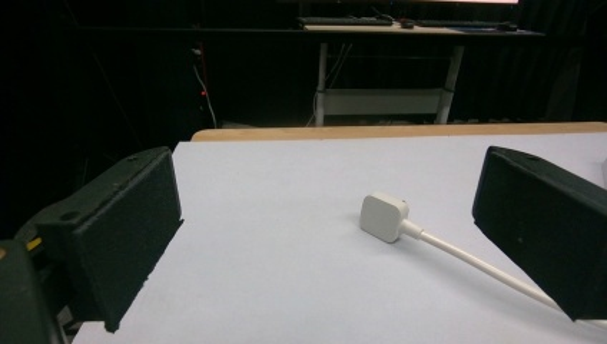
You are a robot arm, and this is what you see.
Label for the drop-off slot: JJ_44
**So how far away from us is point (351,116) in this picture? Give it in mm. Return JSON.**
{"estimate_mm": 2018}

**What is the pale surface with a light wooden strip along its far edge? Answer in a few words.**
A white tabletop

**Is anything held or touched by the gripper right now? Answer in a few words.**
No, nothing

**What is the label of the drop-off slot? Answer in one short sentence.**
The drop-off slot is labelled JJ_44.

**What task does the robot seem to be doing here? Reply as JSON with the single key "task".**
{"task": "reaching for a white cable on a table"}

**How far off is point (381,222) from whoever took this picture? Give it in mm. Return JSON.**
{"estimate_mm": 269}

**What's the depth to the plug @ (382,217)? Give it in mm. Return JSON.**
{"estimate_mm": 267}

